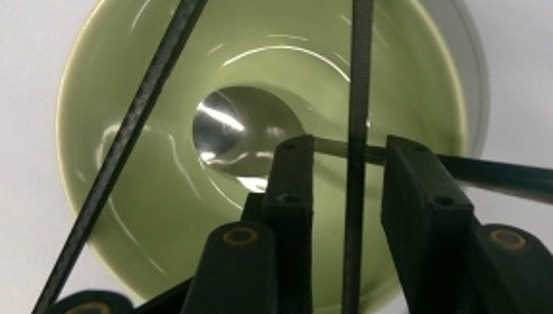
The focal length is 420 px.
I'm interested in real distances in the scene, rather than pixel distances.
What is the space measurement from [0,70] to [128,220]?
12.1cm

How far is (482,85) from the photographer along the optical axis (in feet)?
0.556

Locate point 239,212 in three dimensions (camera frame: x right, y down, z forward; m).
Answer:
(-0.015, 0.023, 0.179)

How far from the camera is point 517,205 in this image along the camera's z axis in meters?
0.174

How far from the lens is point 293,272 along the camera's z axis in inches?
3.01

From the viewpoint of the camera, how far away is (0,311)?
230mm

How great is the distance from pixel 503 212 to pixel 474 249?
5.04 inches

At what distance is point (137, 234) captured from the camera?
148 millimetres

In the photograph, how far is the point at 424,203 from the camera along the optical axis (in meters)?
0.072

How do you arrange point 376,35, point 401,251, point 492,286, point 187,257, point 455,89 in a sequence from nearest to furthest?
point 492,286
point 401,251
point 455,89
point 376,35
point 187,257

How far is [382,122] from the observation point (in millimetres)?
149

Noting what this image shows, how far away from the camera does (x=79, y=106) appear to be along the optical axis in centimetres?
13.4

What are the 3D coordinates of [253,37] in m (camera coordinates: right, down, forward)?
(-0.009, -0.048, 0.166)

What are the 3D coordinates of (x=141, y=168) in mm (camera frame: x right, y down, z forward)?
(-50, 4, 162)

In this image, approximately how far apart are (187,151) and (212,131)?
0.018 meters

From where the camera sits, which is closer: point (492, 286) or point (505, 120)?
point (492, 286)

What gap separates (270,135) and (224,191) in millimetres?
35

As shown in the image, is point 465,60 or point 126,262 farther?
point 465,60

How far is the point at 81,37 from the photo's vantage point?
0.124 meters

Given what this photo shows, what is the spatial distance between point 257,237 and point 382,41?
87 mm

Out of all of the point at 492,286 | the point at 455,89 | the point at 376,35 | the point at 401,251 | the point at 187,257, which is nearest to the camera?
the point at 492,286

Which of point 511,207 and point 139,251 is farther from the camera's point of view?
point 511,207
